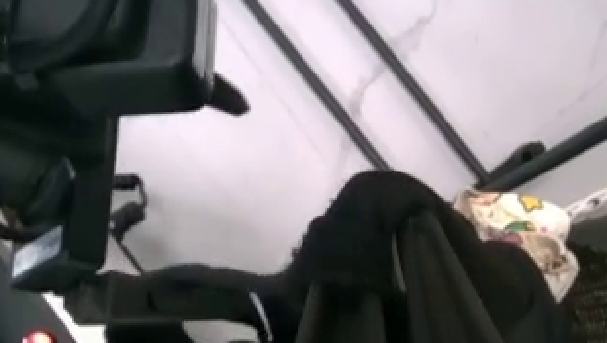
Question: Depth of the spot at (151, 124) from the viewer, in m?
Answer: The z-distance from the camera to the spot at (151, 124) is 0.98 meters.

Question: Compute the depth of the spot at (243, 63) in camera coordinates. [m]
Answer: The estimated depth of the spot at (243, 63) from the camera is 1.05 meters.

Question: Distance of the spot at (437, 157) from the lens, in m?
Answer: In this image, the depth of the spot at (437, 157) is roughly 1.09 meters.

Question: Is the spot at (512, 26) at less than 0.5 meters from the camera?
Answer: no

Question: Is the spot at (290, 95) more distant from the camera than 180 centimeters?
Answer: no

